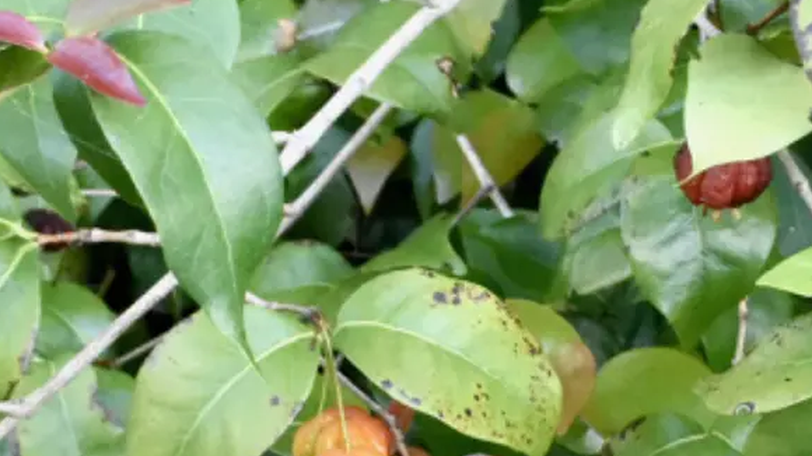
width (the green leaf at pixel (x=196, y=165)) = 1 inch
the green leaf at pixel (x=196, y=165) max extent = 2 inches
the green leaf at pixel (x=196, y=165) depth from viewpoint = 15 inches
